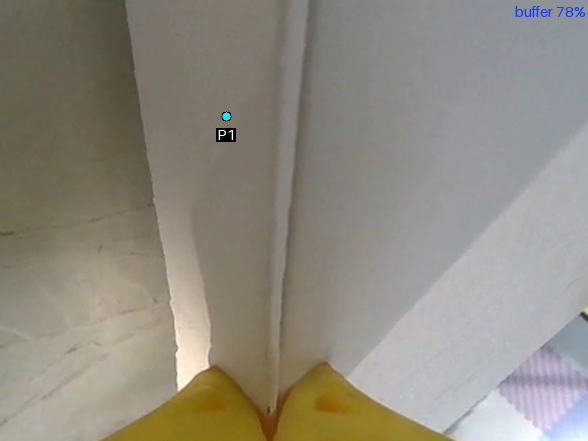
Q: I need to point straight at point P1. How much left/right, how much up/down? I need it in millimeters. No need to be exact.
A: left by 5 millimeters, then up by 51 millimeters
